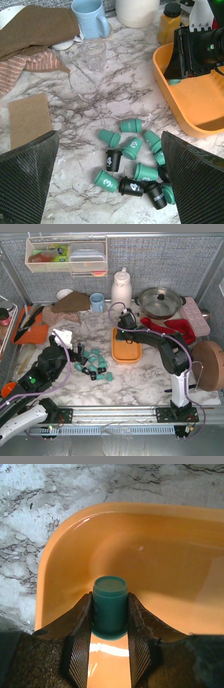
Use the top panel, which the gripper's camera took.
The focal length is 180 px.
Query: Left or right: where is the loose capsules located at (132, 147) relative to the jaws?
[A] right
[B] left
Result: [A] right
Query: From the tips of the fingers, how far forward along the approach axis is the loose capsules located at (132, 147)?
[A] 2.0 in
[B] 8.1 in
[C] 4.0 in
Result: [C] 4.0 in
